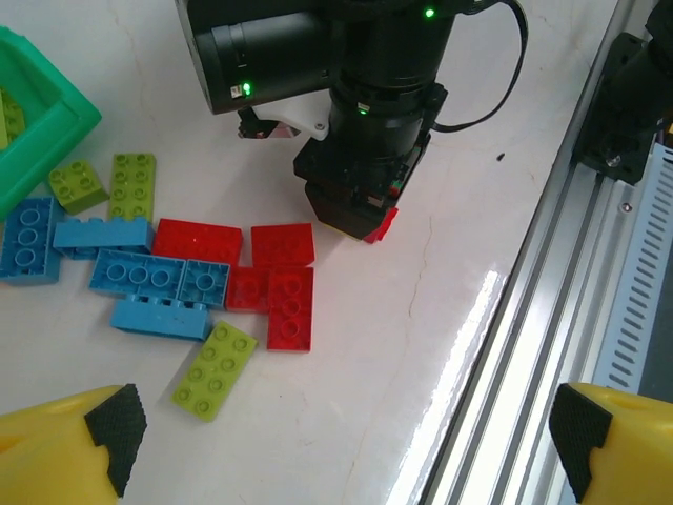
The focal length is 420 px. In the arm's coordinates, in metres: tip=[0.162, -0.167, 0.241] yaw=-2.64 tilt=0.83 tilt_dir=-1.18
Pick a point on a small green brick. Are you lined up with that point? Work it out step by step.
Small green brick: pixel (202, 391)
Going straight down, the gripper lands at: (306, 410)
Gap right in the image ~ -0.073 m
Gap up in the image ~ 0.013 m
Image right, in the arm's axes = (cos(yaw), sin(yaw)) = (cos(-2.64), sin(-2.64)) = (-0.877, -0.481)
Image up, in the arm's axes = (-sin(yaw), cos(yaw)) = (0.481, -0.877)
Move = gap right * image right + gap up * image up = -0.073 * (-0.877, -0.481) + 0.013 * (0.481, -0.877) = (0.070, 0.024) m
Goal = tip + move = (0.162, -0.167) + (0.070, 0.024) = (0.232, -0.143) m
Distance to move = sqrt(0.070**2 + 0.024**2) = 0.074 m
Lined up (within 0.02 m)? 0.074 >= 0.02, so no
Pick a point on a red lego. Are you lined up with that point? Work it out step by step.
Red lego: pixel (181, 239)
Going straight down, the gripper lands at: (306, 410)
Gap right in the image ~ -0.100 m
Gap up in the image ~ 0.124 m
Image right, in the arm's axes = (cos(yaw), sin(yaw)) = (cos(-2.64), sin(-2.64)) = (-0.877, -0.481)
Image up, in the arm's axes = (-sin(yaw), cos(yaw)) = (0.481, -0.877)
Move = gap right * image right + gap up * image up = -0.100 * (-0.877, -0.481) + 0.124 * (0.481, -0.877) = (0.147, -0.061) m
Goal = tip + move = (0.162, -0.167) + (0.147, -0.061) = (0.309, -0.228) m
Distance to move = sqrt(0.147**2 + (-0.061)**2) = 0.159 m
Lined up (within 0.02 m)? 0.159 >= 0.02, so no
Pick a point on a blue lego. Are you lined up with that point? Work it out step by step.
Blue lego: pixel (28, 260)
Going straight down, the gripper lands at: (306, 410)
Gap right in the image ~ -0.210 m
Gap up in the image ~ 0.105 m
Image right, in the arm's axes = (cos(yaw), sin(yaw)) = (cos(-2.64), sin(-2.64)) = (-0.877, -0.481)
Image up, in the arm's axes = (-sin(yaw), cos(yaw)) = (0.481, -0.877)
Move = gap right * image right + gap up * image up = -0.210 * (-0.877, -0.481) + 0.105 * (0.481, -0.877) = (0.235, 0.009) m
Goal = tip + move = (0.162, -0.167) + (0.235, 0.009) = (0.397, -0.158) m
Distance to move = sqrt(0.235**2 + 0.009**2) = 0.235 m
Lined up (within 0.02 m)? 0.235 >= 0.02, so no
